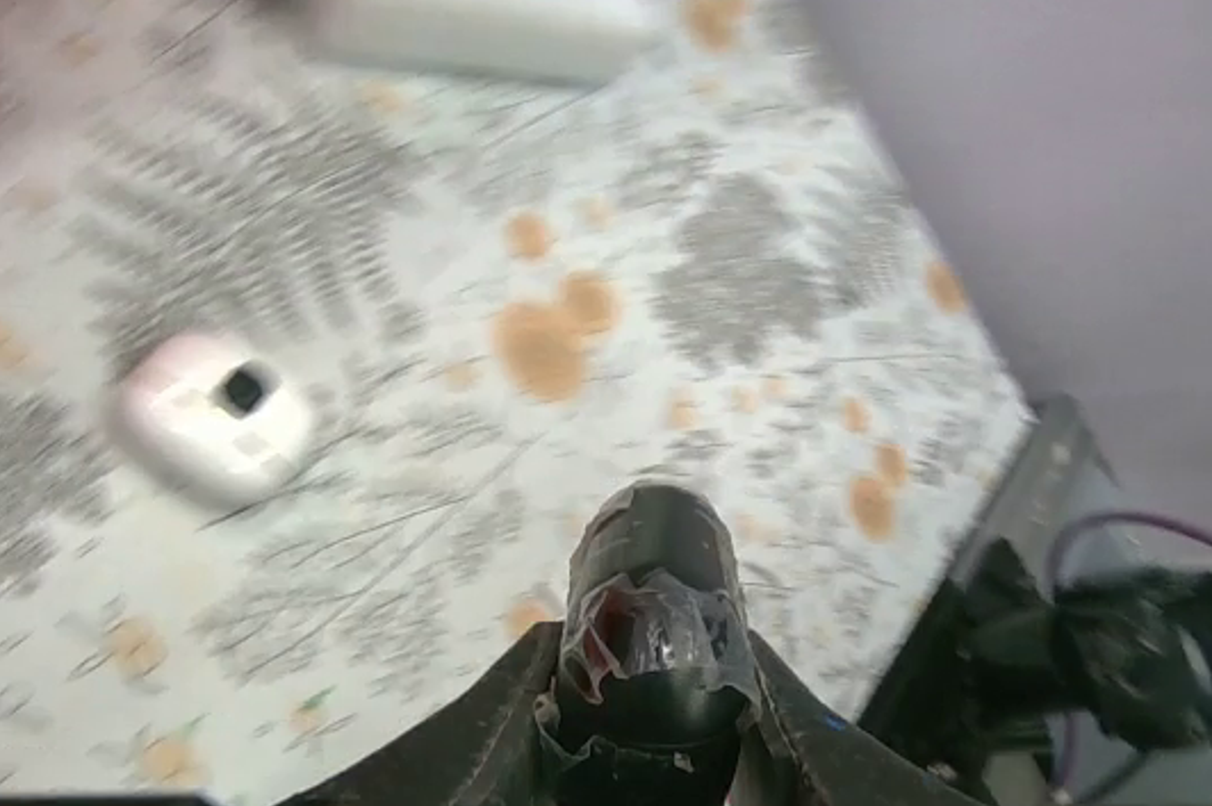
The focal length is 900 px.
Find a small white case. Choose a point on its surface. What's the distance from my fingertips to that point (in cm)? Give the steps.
Where the fingertips would meet: pixel (646, 647), depth: about 14.9 cm
Small white case: pixel (208, 415), depth: about 26.5 cm
Ahead = object depth - fingertip depth = 26.5 - 14.9 = 11.6 cm
Right of the fingertips: about -13.2 cm
Down from the fingertips: about -5.5 cm
Distance = sqrt(ahead^2 + right^2 + down^2) = sqrt(11.6^2 + (-13.2)^2 + (-5.5)^2) = 18.4 cm
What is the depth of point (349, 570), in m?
0.306
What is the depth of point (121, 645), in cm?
25.6
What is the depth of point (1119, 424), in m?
0.695
